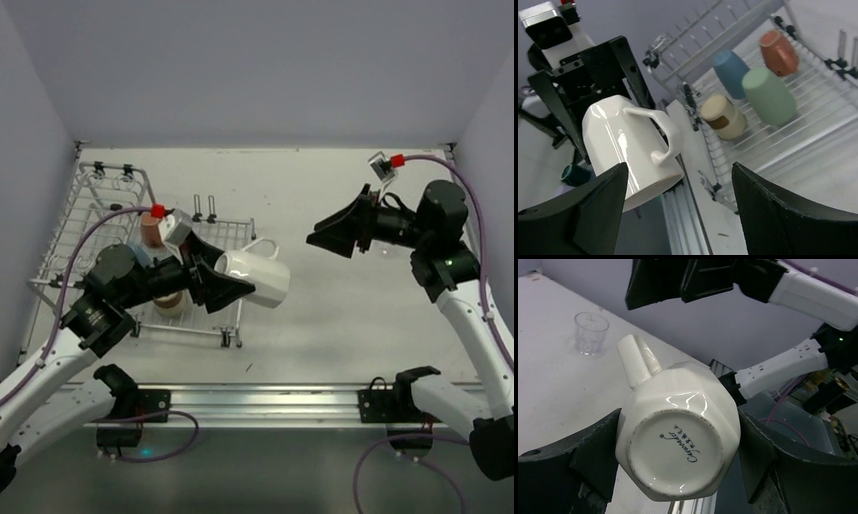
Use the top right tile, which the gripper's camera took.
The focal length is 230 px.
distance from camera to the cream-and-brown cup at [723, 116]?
47.0 centimeters
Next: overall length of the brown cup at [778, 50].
10.3 centimeters
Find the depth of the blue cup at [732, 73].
51.7 centimeters
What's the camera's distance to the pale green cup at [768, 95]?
40.8 centimeters
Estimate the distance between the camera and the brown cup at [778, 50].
46.3 centimeters
